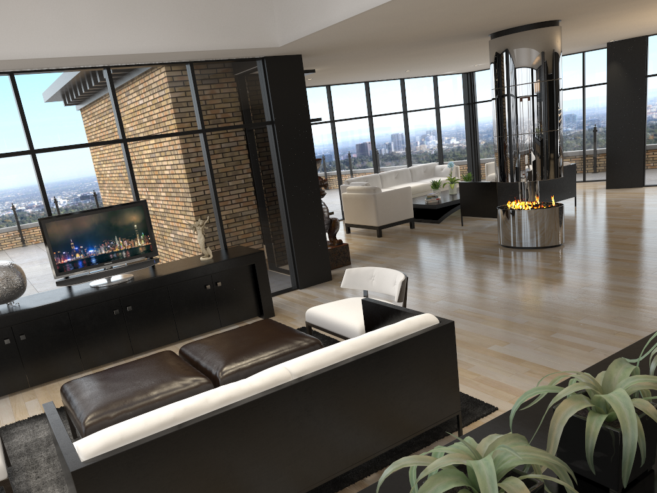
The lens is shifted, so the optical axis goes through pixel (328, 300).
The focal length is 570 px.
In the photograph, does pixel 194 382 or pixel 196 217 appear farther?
pixel 196 217

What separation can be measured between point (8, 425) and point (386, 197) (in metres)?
6.86

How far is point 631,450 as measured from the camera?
105 centimetres

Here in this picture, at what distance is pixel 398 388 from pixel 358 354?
32 cm

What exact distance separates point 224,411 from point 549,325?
11.1ft

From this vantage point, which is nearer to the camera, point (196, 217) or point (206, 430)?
point (206, 430)

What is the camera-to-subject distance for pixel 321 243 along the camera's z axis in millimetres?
7174

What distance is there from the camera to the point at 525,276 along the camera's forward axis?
20.9 ft

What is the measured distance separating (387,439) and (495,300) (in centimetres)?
310

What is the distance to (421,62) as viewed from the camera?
9.52m

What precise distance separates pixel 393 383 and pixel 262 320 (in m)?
1.83

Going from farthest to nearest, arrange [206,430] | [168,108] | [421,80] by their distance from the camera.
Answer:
[421,80], [168,108], [206,430]

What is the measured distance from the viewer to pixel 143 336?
5.52 m

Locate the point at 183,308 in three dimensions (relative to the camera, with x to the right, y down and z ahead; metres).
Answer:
(-1.45, 0.08, 5.70)

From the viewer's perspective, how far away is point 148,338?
219 inches

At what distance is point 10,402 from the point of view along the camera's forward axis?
4853 mm

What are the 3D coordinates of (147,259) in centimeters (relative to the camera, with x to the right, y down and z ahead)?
(-182, -41, 568)

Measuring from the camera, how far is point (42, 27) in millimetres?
4676

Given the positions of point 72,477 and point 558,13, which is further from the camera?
point 558,13

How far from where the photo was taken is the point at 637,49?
409 inches

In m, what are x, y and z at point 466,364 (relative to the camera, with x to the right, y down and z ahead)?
(1.06, 0.49, 4.35)

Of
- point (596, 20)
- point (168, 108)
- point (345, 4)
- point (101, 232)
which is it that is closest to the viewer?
point (345, 4)

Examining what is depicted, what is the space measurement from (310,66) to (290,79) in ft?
4.97
